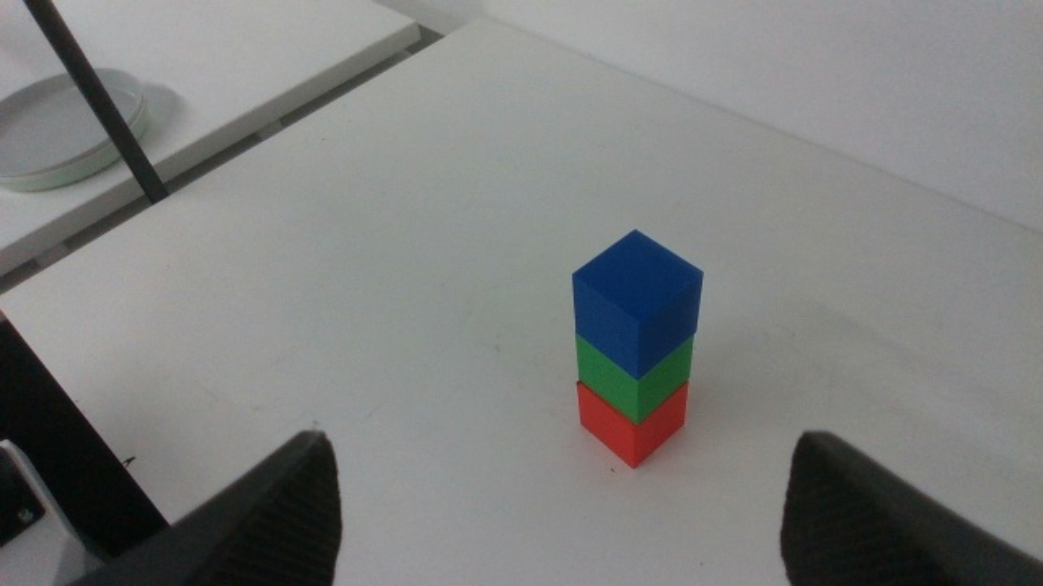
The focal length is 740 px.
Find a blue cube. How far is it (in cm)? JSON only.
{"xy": [634, 301], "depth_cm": 37.8}
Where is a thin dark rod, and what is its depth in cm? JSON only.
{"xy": [98, 100], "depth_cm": 63.8}
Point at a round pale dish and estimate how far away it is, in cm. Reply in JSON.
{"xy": [74, 126], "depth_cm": 77.7}
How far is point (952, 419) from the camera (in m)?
0.484
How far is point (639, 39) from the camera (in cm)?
75.4
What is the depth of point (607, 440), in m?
0.488
